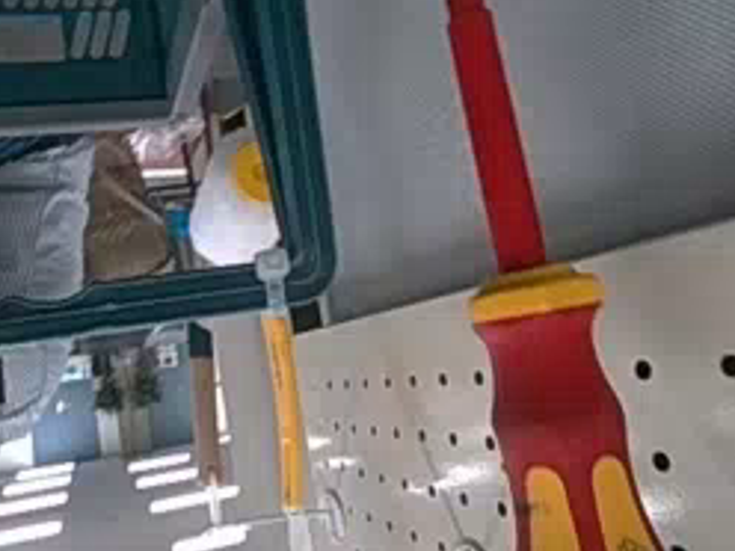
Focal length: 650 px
Q: how much further back is point (x=10, y=537) compared to point (x=683, y=10)
A) 441.8 centimetres
B) 315.0 centimetres
A: B) 315.0 centimetres
Q: Report the depth value at point (x=531, y=493).
A) 12.0 centimetres
B) 4.9 centimetres
C) 7.7 centimetres
A: A) 12.0 centimetres
Q: Camera distance of point (x=214, y=422)?
A) 29.5 centimetres
B) 43.4 centimetres
C) 63.8 centimetres
D) 93.8 centimetres
A: B) 43.4 centimetres
